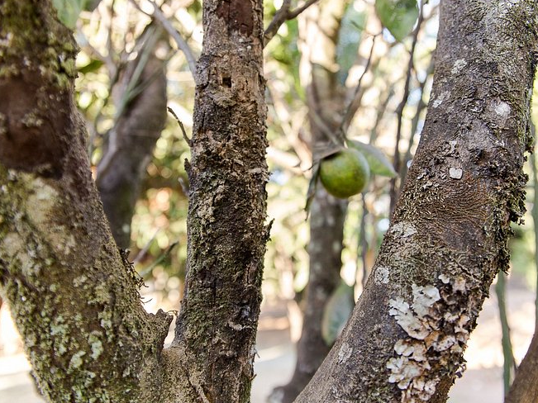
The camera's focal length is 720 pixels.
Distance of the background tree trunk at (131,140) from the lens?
108.6 cm
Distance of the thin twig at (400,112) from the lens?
77.7 cm
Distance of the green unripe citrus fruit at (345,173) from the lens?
76.1 cm
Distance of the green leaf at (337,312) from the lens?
92.2 cm
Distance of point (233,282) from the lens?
59.4 cm
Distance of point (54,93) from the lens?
49.3 cm
